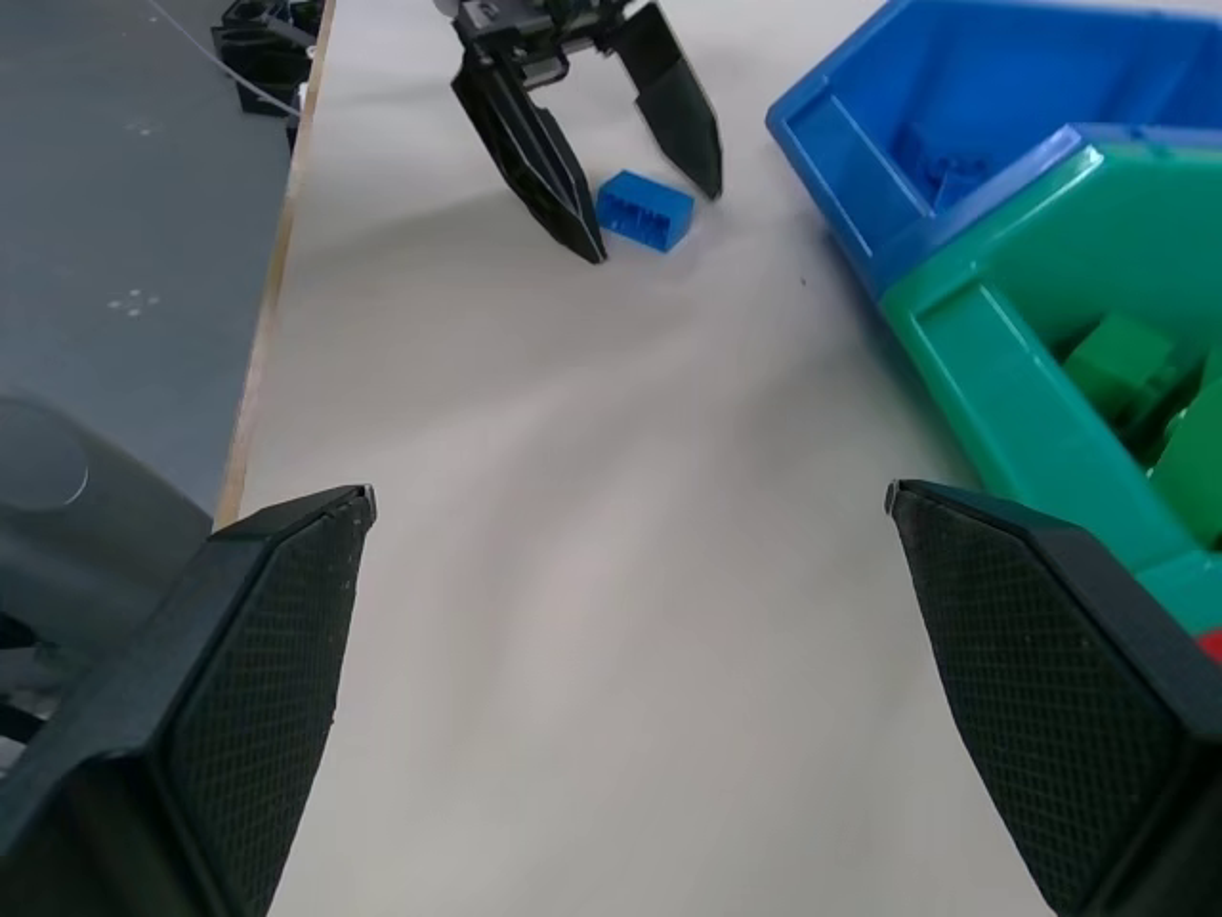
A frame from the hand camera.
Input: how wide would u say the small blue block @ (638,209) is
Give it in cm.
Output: roughly 2.1cm
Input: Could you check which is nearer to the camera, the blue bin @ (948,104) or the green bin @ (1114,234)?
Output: The nearer one is the green bin.
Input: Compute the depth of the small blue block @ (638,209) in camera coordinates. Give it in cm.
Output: I'd say 26.8cm.
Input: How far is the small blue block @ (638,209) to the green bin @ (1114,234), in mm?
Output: About 144mm.
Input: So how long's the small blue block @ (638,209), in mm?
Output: I'd say 33mm.
